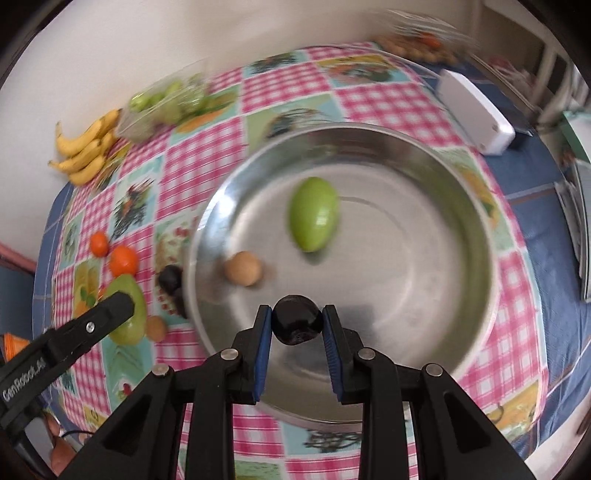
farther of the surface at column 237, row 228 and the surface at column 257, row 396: the surface at column 237, row 228
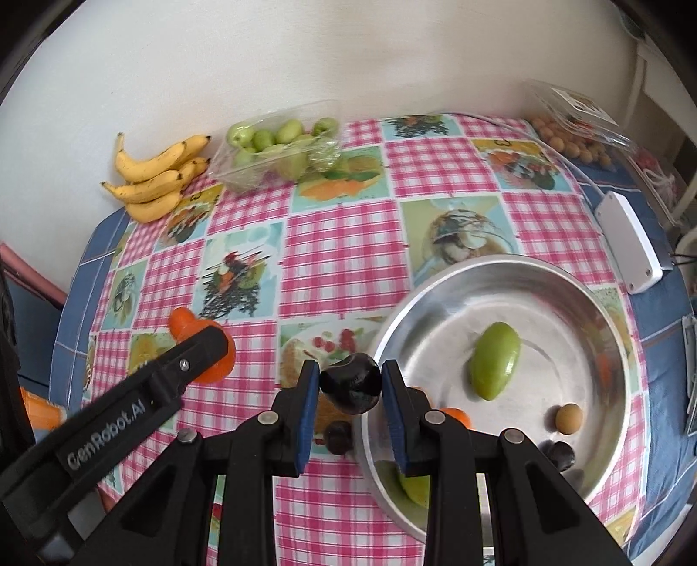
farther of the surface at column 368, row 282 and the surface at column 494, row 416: the surface at column 368, row 282
